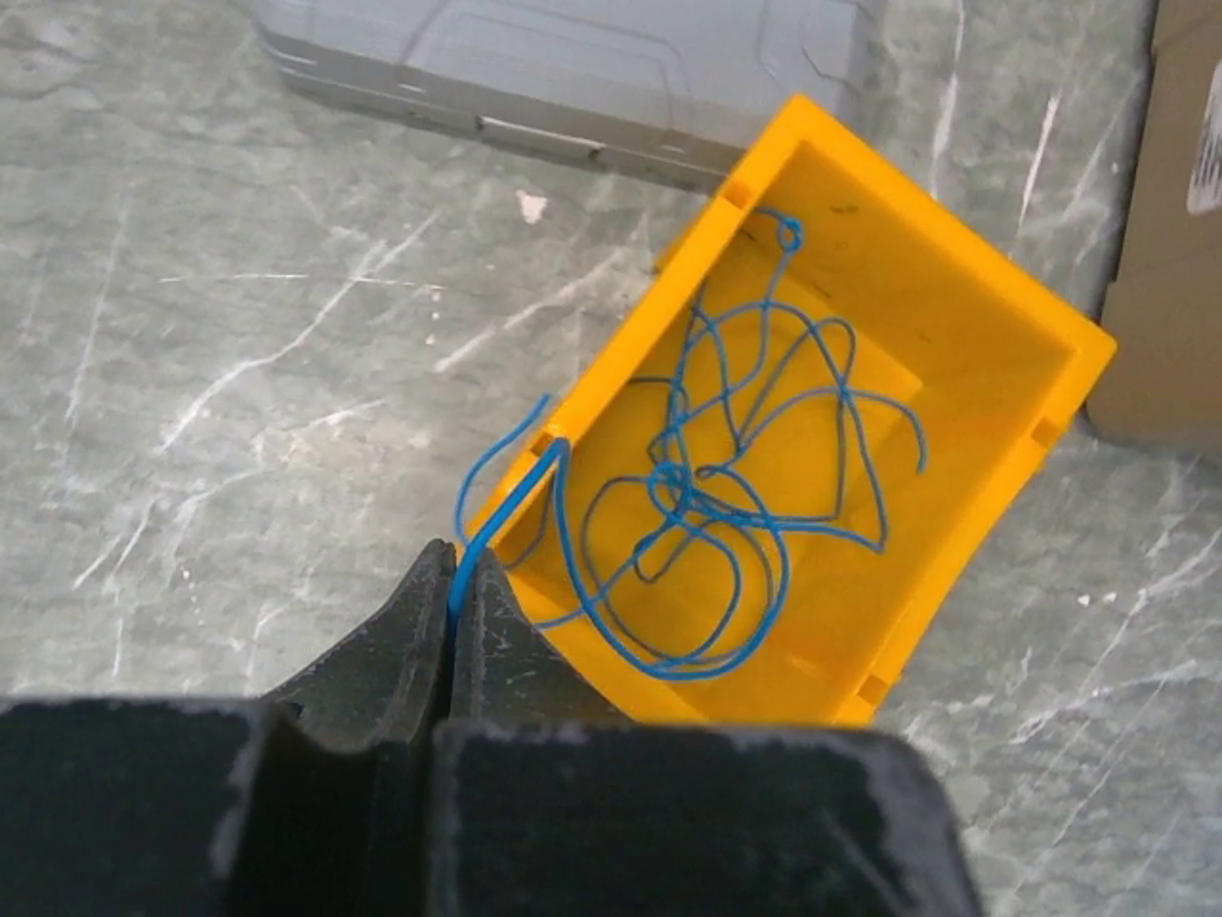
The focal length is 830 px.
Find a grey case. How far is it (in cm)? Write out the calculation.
Pixel: (634, 85)
Edge pixels: (312, 91), (858, 91)
Apparent size = 858 − 312 = 546 px
Actual size ≈ 18.2 cm
Depth = focal length × actual size / apparent size = 830 × 18.2 / 546 = 27.7 cm
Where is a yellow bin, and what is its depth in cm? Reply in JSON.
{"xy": [976, 348], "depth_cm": 26.5}
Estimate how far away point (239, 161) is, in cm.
29.6
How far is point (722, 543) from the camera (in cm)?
29.5
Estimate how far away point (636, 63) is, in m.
0.257
